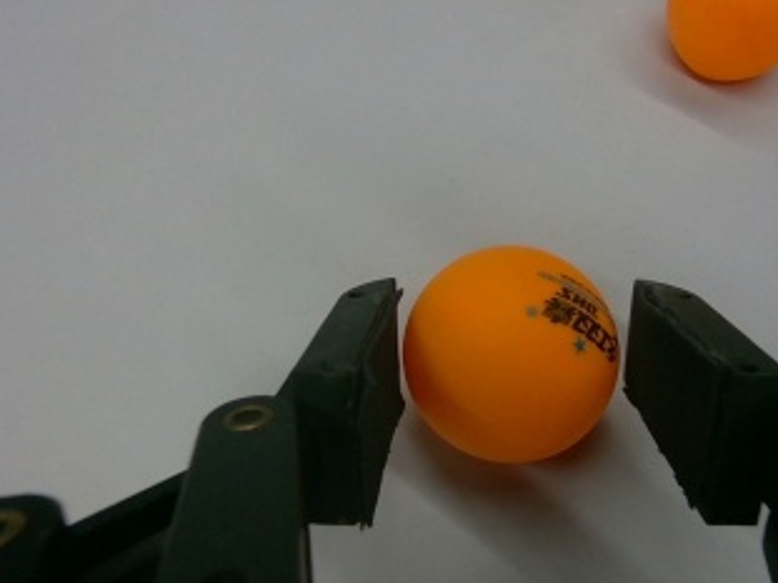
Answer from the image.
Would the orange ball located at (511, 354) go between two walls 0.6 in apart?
Nope.
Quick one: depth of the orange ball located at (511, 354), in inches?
Its depth is about 3.1 in.
